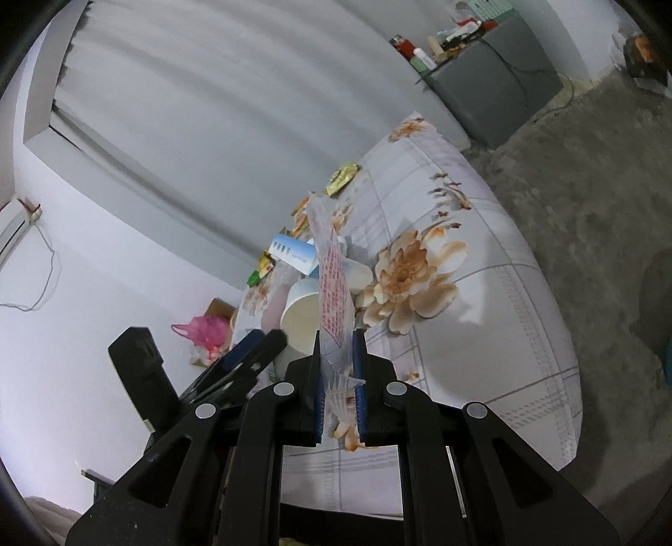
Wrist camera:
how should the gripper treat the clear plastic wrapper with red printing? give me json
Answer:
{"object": "clear plastic wrapper with red printing", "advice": "it's thin and crinkly, so pinch it firmly between the fingers and lift slowly so it doesn't slip or snag on nearby things"}
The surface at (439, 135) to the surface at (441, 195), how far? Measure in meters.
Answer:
They're about 0.187 meters apart.
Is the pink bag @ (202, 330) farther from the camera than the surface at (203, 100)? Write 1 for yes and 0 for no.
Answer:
1
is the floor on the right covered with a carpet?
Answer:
no, it's bare grey floor
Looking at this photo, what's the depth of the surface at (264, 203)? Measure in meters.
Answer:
Somewhere near 1.200 meters.
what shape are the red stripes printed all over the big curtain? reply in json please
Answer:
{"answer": "the big curtain has no red stripes, it's plain whitish grey"}
